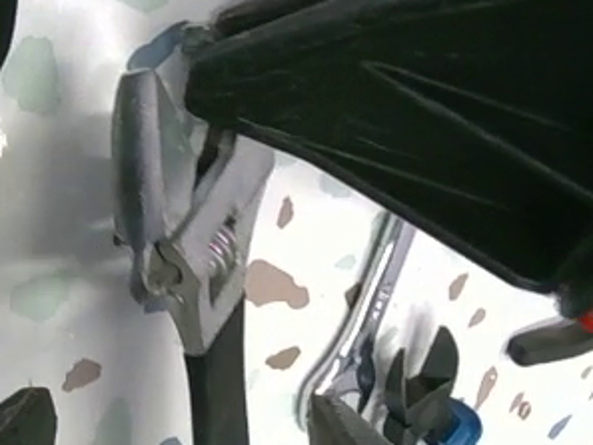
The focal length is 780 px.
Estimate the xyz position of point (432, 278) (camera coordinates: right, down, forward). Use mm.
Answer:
(45, 19, 264)

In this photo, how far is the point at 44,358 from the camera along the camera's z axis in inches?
6.59

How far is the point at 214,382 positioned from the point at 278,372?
2.47 inches

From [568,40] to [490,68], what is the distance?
0.013 metres

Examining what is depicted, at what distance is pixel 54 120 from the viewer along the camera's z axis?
15.0cm

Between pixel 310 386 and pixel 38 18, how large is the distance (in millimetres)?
138

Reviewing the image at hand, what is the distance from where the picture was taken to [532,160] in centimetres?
14.0

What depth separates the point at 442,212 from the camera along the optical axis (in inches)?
6.01

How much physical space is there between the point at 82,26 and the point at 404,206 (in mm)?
71

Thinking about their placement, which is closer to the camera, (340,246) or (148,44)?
(148,44)

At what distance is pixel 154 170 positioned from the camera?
0.451ft

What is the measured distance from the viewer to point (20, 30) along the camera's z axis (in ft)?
0.459

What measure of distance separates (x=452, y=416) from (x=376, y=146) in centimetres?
15.1

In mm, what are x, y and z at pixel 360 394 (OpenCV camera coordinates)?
(20, 55, 250)

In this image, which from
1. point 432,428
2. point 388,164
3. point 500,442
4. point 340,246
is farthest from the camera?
point 500,442

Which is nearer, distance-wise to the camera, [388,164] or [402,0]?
[402,0]

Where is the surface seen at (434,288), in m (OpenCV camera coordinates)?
(0.046, 0.022, 0.266)

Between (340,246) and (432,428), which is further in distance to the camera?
(432,428)

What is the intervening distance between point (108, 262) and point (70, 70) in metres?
0.044

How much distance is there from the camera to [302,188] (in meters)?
0.204

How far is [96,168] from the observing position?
160 millimetres

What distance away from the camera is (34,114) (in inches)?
5.79

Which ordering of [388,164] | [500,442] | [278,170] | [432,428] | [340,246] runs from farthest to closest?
[500,442] > [432,428] > [340,246] > [278,170] > [388,164]
